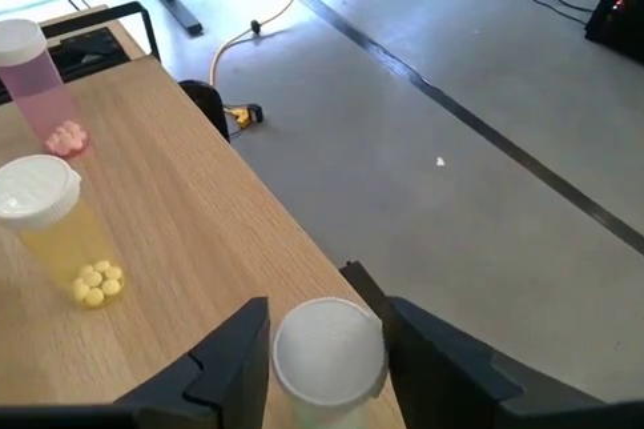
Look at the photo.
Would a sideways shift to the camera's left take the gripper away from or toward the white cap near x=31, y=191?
Toward

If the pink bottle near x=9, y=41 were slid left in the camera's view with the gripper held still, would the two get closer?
No

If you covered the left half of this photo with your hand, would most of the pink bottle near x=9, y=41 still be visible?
No

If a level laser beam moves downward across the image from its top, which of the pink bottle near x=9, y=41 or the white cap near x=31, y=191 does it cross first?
The pink bottle

